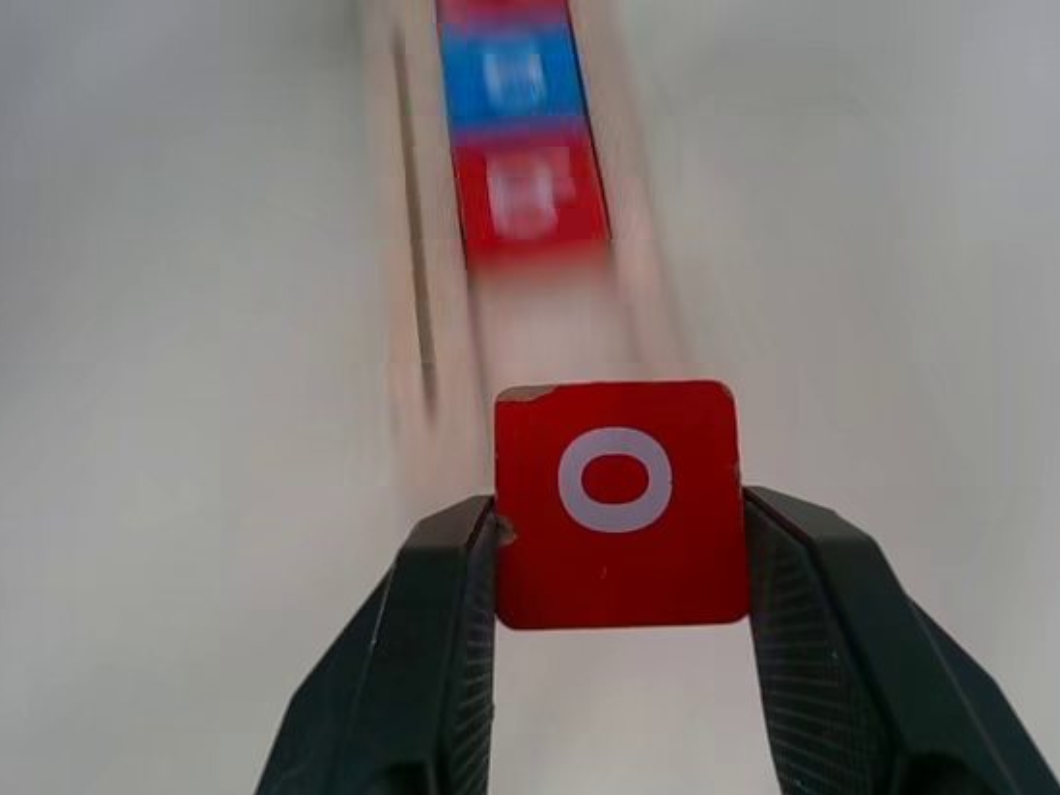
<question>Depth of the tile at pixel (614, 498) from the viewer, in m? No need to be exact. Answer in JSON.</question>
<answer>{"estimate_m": 0.10}</answer>
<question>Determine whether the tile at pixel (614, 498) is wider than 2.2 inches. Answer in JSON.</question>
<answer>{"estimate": false}</answer>
